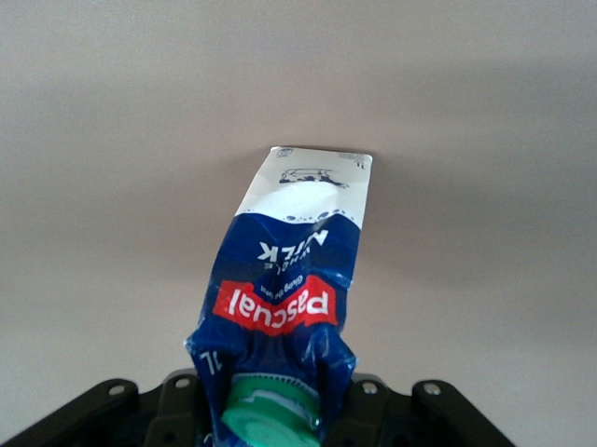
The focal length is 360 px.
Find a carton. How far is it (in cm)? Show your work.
Position in the image: (290, 270)
Edge pixels: (206, 293), (346, 304)
Apparent size = √((346 − 206)² + (304 − 293)²) = 140 px
Actual size ≈ 5.2 cm
Depth = focal length × actual size ÷ apparent size = 360 × 5.2 ÷ 140 = 13.4 cm
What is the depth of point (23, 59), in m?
0.263
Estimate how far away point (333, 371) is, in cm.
11.3
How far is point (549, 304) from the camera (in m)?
0.325
